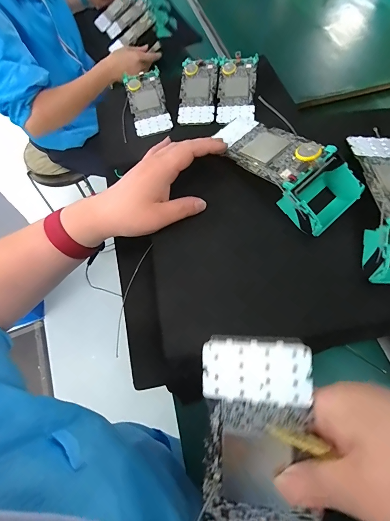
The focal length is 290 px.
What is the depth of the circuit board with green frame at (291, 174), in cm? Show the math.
Opposite edges: (236, 117), (336, 220)
Real size ≈ 15.7 cm
Apparent size = √((336 - 236)² + (220 - 117)²) = 144 px
Distance = focal length × real size / apparent size = 290 × 15.7 / 144 = 31.6 cm
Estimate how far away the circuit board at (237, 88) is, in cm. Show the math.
Opposite edges: (236, 52), (231, 121)
Real size ≈ 12.4 cm
Apparent size = √((236 - 231)² + (121 - 52)²) = 69 px
Distance = focal length × real size / apparent size = 290 × 12.4 / 69 = 52.1 cm
